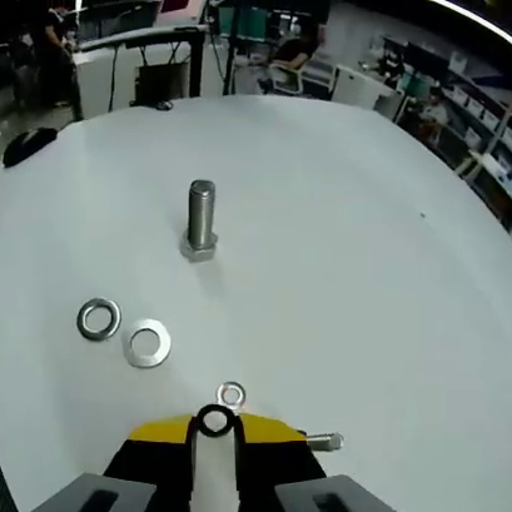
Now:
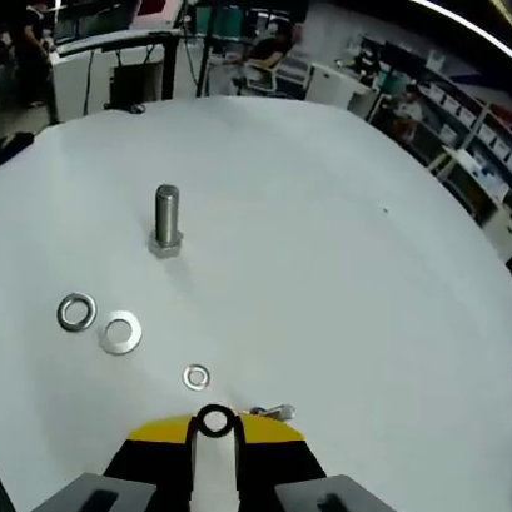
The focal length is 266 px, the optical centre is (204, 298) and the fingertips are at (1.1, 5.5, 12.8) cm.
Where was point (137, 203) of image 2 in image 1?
[166, 202]
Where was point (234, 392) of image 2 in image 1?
[272, 411]
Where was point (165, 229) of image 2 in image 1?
[199, 230]
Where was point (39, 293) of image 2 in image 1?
[60, 295]
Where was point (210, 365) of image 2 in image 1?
[246, 383]
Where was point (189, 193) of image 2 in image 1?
[222, 192]
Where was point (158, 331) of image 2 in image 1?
[190, 340]
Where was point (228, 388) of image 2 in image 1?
[265, 408]
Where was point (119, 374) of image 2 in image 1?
[145, 389]
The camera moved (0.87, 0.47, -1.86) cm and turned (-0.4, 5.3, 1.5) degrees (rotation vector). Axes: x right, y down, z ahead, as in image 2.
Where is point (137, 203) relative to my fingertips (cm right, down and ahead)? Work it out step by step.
In image 1: (166, 202)
Lens distortion: small
With the camera's turn undone = (166, 202) rotated by (0.4, -5.3, -1.5) degrees = (138, 199)
Parallax in y = 199 - 203 = -4 px, too small to triangulate
Depth by eye ≈ 27.8 cm
Right of the camera ≈ -7.6 cm
Down from the camera ≈ -10.7 cm
From the fingertips = (right, down, depth) - fingertips = (-7.6, -10.7, 27.8) - (1.1, 5.5, 12.8) = (-8.7, -16.2, 15.0) cm
Would the fingertips close on that exact spot? no
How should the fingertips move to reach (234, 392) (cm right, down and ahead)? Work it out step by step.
In image 1: (272, 411)
Lens distortion: too large to triangulate
Depth by eye ≈ 18.8 cm
Right of the camera ≈ 2.2 cm
Down from the camera ≈ 6.9 cm
From the fingertips = (right, down, depth) - fingertips = (2.2, 6.9, 18.8) - (1.1, 5.5, 12.8) = (1.1, 1.4, 6.0) cm
Would the fingertips close on that exact spot? no
